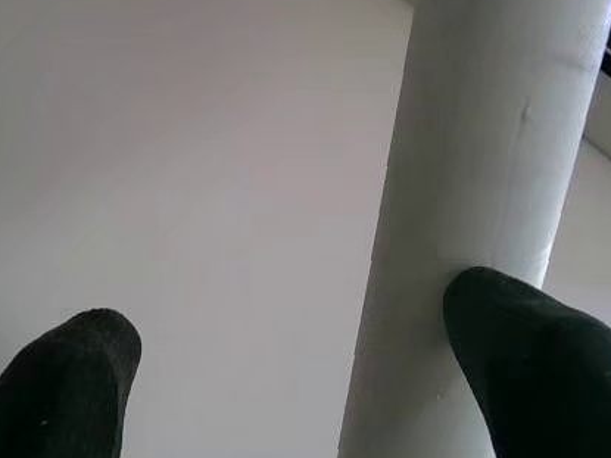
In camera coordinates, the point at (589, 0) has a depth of ninety-three millimetres.
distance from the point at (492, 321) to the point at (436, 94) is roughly thirty-eight millimetres
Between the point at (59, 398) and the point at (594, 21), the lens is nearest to the point at (59, 398).
